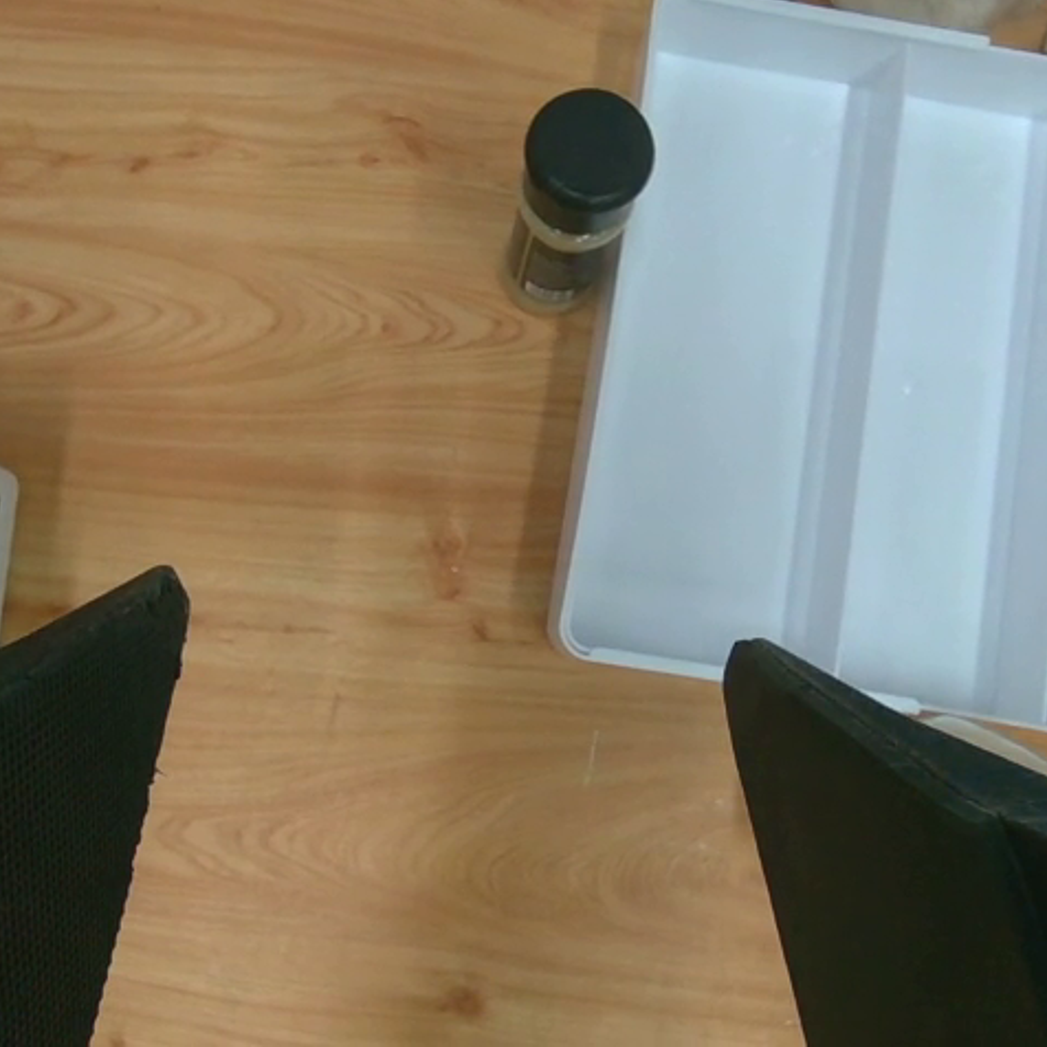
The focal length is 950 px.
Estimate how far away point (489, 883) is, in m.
0.37
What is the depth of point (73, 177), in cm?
39.6
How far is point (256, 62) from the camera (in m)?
0.41
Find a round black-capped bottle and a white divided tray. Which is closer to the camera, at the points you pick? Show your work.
Round black-capped bottle: at (590, 150), depth ~ 29.4 cm
White divided tray: at (977, 419), depth ~ 39.4 cm
Compare the depths: 29.4 < 39.4
Closer to the camera: round black-capped bottle
